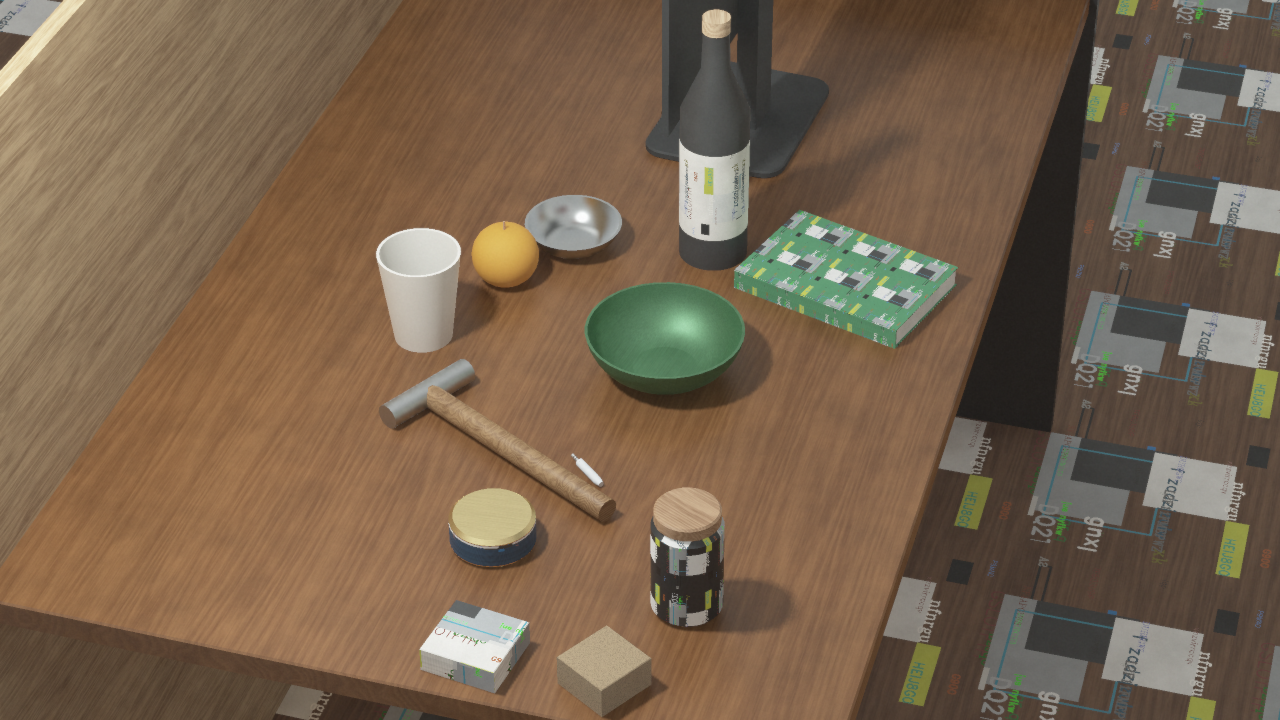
### Tell which is farther away: the book at 846,278 or the surface at 495,655.
the book at 846,278

### Tell which is farther away: the bowl at 573,225 or the surface at 989,351.
the surface at 989,351

### Tell which is farther away: the surface at 416,717 or the surface at 835,584.
the surface at 416,717

### With the surface at 15,197 as zero, what's the depth of the bottle at 714,157? Report lengths in meters.
0.40 metres

### Quick one: depth of the surface at 622,296? Report lengths in meters.
3.01 metres

